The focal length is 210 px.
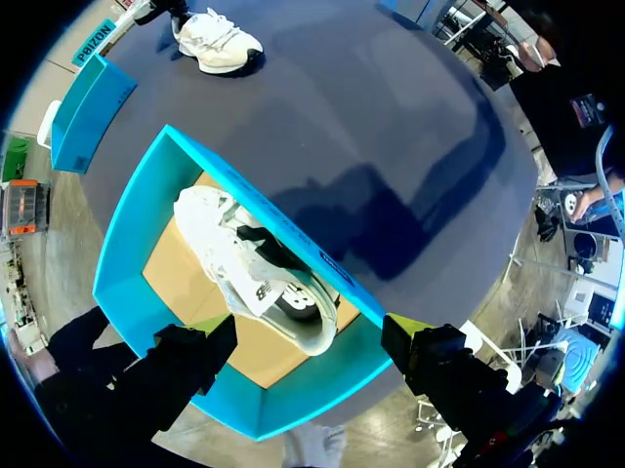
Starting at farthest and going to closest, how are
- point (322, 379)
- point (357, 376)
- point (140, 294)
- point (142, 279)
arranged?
point (142, 279)
point (140, 294)
point (322, 379)
point (357, 376)

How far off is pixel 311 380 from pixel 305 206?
0.280m

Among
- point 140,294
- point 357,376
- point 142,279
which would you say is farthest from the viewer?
point 142,279

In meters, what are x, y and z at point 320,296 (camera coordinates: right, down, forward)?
(0.012, 0.070, 0.240)

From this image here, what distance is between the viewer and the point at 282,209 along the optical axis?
31.4 cm

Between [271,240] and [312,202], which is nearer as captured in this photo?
[271,240]

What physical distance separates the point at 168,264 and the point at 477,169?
0.640 metres

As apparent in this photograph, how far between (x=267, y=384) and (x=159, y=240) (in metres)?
0.354

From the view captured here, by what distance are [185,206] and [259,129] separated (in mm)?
173

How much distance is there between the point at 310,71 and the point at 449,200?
352 mm

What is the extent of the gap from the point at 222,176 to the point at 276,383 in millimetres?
382

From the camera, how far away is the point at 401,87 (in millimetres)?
293

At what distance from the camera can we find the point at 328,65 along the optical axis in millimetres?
289

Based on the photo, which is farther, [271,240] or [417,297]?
[417,297]

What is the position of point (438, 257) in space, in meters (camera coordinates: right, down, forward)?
(0.234, 0.035, 0.325)

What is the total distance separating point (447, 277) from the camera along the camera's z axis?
0.329m

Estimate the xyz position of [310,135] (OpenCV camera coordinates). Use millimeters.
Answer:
(-1, -167, 303)

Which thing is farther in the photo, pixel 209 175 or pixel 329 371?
pixel 209 175

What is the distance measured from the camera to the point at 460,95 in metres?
0.290

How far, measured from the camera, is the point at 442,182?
0.312 m

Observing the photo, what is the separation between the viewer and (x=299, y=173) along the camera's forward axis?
30.9 centimetres

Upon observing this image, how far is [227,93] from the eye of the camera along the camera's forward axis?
11.51 inches

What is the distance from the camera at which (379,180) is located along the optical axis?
31.1 centimetres
